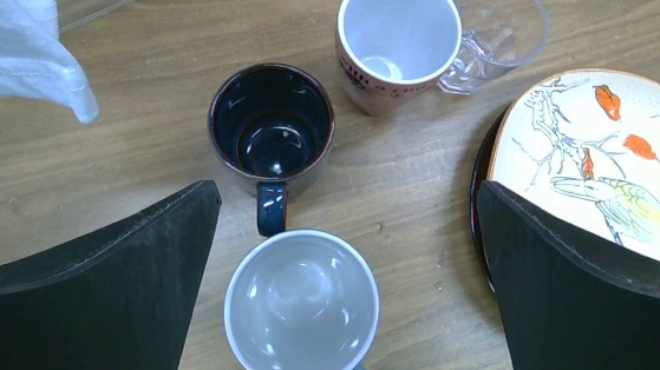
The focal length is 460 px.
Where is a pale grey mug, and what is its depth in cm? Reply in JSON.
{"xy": [301, 299], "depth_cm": 27.7}
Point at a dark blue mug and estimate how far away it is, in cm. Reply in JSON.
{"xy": [270, 113], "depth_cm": 28.9}
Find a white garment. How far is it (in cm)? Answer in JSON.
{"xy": [28, 64], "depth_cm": 13.6}
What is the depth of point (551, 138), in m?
0.316
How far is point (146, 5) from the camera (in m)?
0.325
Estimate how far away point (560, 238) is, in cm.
9.4
